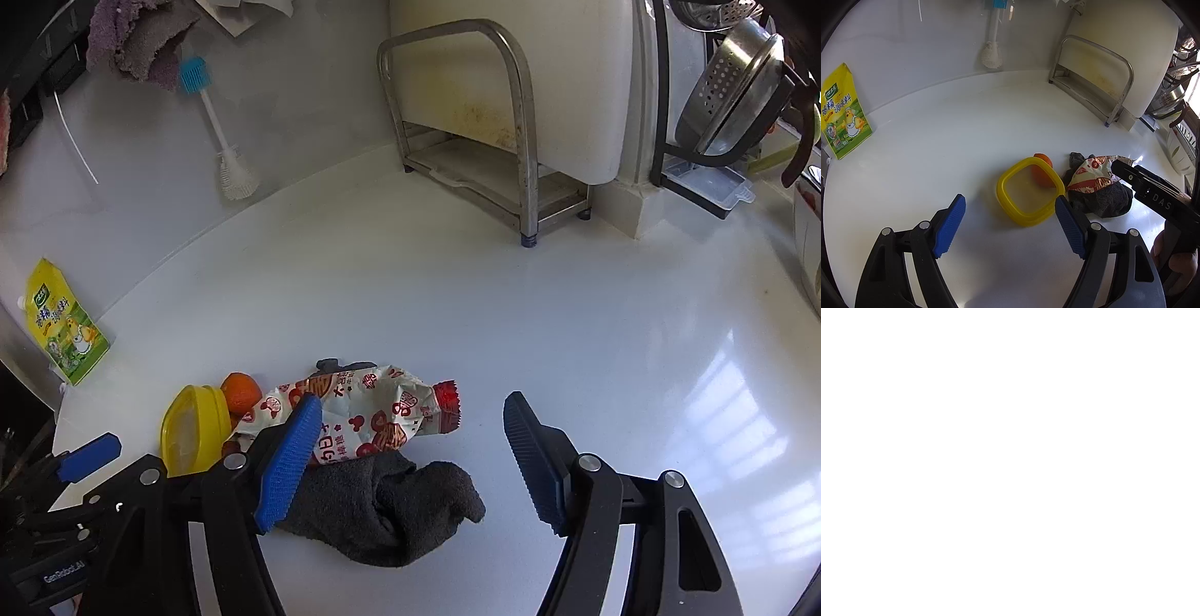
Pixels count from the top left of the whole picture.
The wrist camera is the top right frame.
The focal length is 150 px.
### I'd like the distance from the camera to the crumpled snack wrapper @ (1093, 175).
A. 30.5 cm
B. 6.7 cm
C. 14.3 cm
C.

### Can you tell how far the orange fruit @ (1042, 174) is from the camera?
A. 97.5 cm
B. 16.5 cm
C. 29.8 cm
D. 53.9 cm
B.

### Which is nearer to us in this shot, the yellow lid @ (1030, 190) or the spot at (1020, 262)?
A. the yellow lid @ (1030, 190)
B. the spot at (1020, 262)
B.

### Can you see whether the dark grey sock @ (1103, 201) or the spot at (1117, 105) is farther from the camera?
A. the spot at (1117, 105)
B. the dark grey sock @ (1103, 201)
A.

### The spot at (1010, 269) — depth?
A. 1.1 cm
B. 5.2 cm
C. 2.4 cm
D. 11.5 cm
D.

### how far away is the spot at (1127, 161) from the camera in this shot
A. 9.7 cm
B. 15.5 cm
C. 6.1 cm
B.

